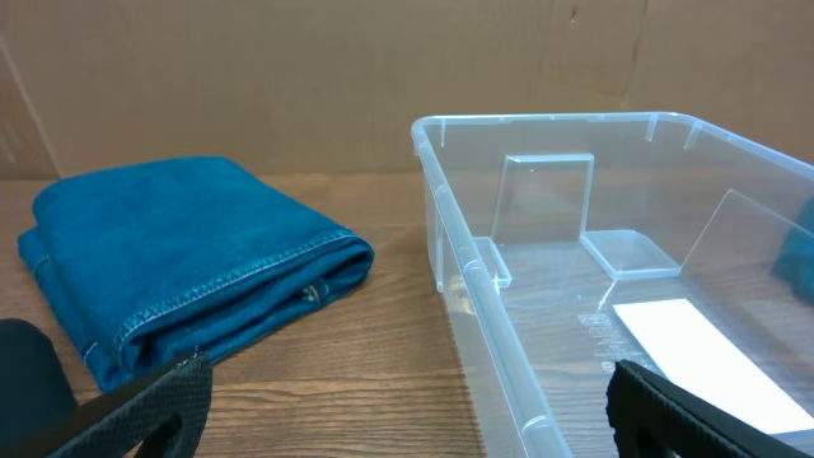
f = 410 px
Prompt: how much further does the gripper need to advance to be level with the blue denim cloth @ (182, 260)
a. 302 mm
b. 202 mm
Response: b

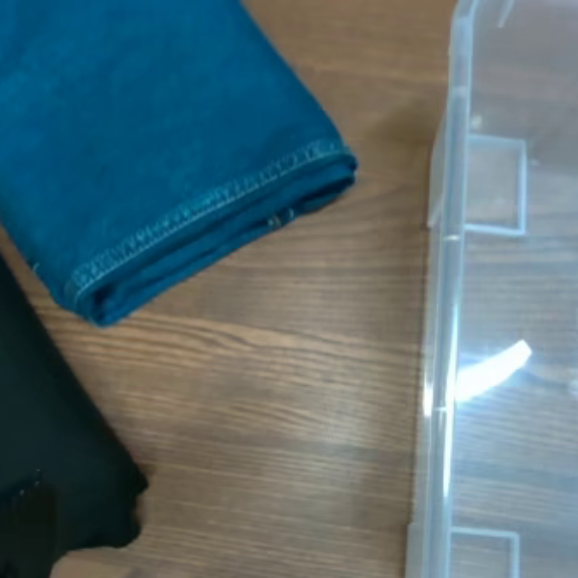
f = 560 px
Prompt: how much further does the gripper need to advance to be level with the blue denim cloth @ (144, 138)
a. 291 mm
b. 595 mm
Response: a

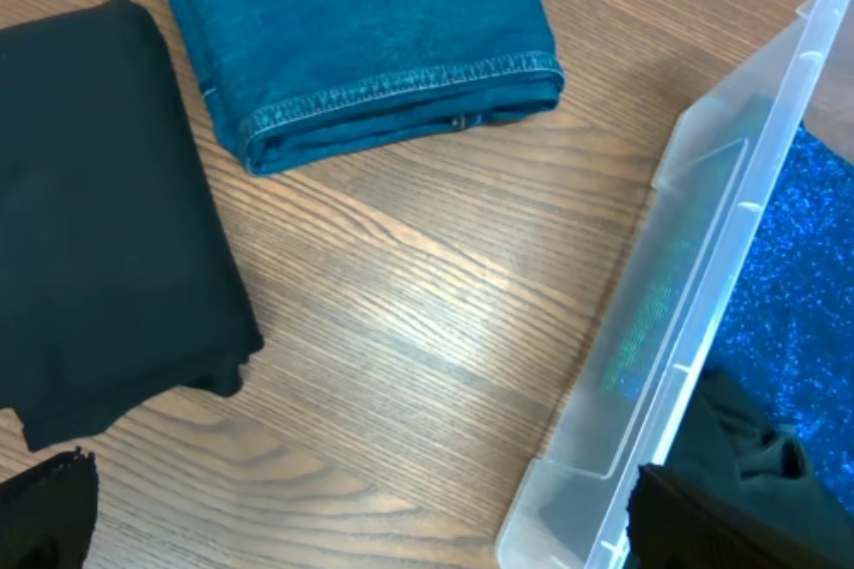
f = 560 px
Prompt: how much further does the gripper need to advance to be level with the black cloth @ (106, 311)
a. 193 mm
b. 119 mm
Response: a

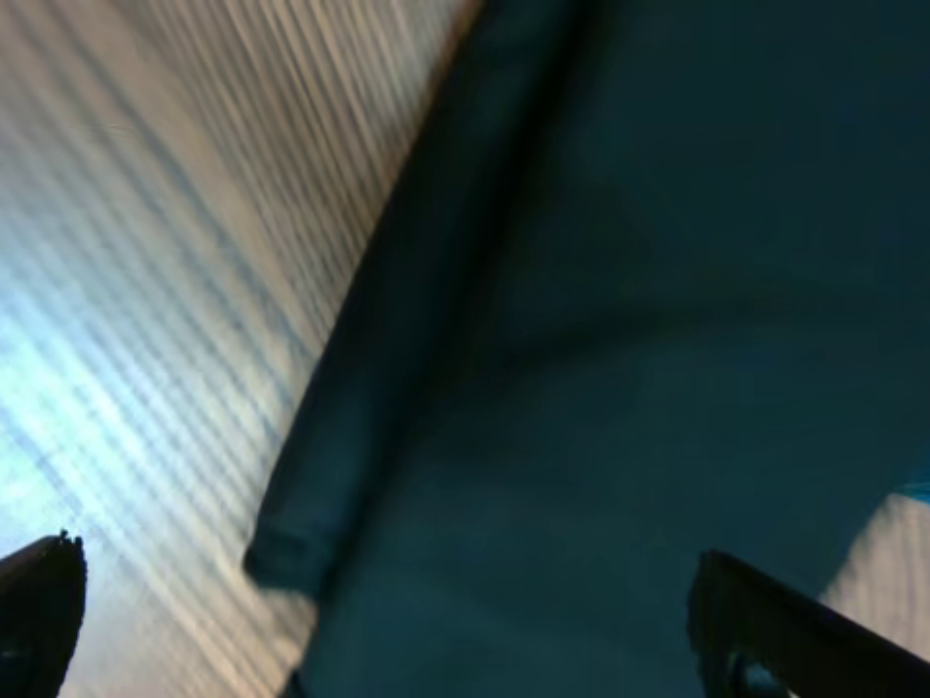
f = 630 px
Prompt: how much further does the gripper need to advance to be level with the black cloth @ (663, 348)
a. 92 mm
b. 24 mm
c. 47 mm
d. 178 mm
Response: c

